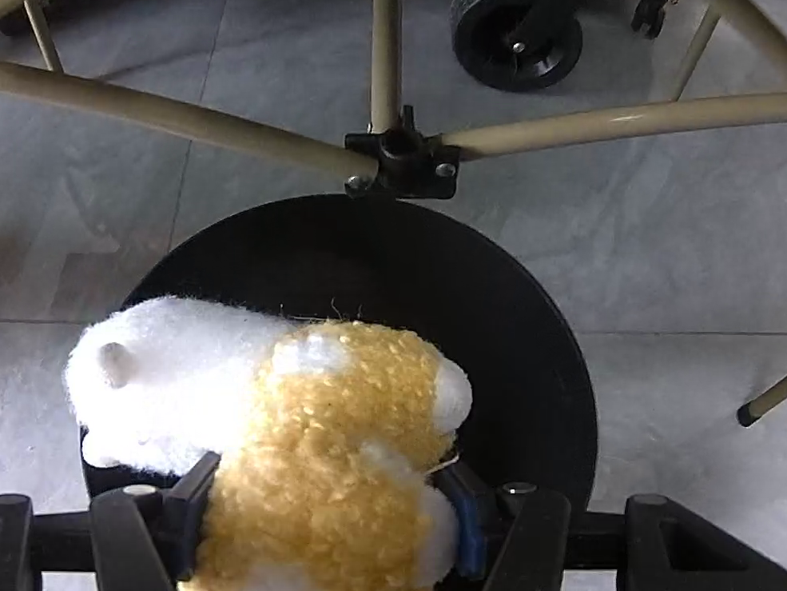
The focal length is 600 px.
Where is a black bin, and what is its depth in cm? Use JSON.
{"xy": [544, 342], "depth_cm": 26.9}
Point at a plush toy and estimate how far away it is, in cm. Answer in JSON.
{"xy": [288, 414], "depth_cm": 12.7}
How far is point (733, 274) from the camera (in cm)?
59.9
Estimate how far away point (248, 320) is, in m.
0.164
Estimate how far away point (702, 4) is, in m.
0.899
